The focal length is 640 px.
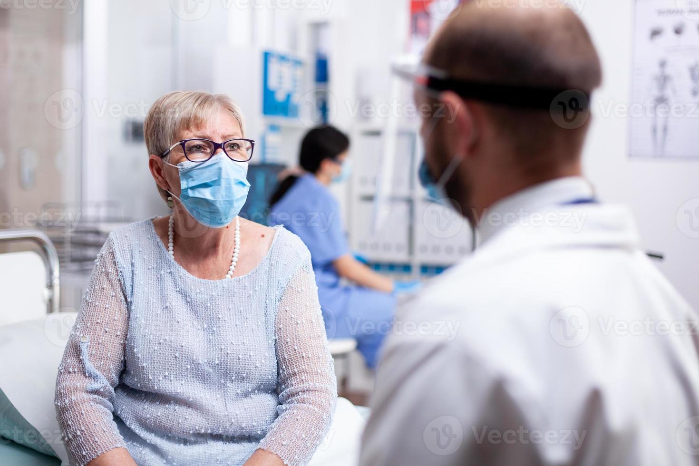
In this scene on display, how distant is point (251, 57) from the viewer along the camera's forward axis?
3.45 meters

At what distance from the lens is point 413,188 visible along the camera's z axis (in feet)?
4.37

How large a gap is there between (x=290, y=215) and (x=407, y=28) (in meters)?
1.54

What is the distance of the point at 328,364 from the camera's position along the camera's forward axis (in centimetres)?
133

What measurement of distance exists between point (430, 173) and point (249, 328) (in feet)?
2.12

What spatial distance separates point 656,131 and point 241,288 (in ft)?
8.55

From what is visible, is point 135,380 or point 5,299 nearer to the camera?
point 135,380

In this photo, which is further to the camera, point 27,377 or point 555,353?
point 27,377

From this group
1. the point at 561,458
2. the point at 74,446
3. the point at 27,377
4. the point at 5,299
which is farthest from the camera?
the point at 5,299

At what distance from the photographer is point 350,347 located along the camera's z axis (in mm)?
2693

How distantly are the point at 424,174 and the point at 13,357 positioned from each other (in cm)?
117

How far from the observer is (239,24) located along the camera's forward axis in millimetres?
3770

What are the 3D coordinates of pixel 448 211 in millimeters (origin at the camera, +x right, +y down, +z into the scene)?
(523, -114, 3367)

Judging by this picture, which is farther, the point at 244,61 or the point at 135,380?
the point at 244,61

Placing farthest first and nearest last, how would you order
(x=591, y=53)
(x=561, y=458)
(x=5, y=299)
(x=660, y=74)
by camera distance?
1. (x=660, y=74)
2. (x=5, y=299)
3. (x=591, y=53)
4. (x=561, y=458)

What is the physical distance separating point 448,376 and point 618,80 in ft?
9.99

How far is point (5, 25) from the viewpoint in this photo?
2.87 metres

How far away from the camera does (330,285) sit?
2928mm

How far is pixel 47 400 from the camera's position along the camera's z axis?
148 centimetres

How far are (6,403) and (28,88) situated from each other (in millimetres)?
2009

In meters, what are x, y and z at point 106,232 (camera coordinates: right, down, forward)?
(-1.08, 0.00, 2.83)

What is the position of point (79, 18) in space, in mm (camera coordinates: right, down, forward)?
(-1338, -1065, 3164)

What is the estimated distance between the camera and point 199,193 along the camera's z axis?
1320 mm
